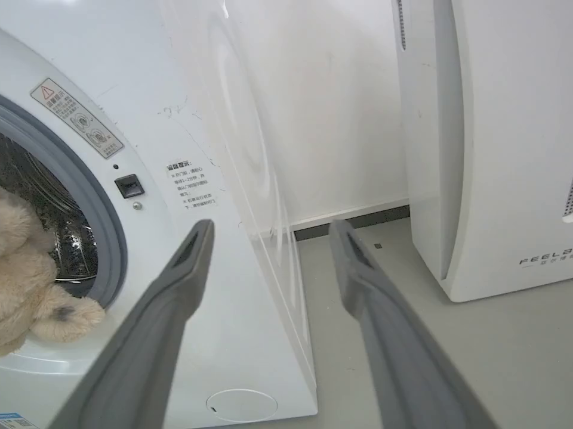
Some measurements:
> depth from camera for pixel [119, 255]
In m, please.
0.32 m.
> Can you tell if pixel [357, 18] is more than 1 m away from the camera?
No.
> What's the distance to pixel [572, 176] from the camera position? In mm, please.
451 mm.
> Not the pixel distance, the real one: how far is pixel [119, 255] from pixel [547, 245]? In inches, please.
27 in.
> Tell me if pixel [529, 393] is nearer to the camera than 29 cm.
No.
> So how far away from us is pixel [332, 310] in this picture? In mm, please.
690 mm.
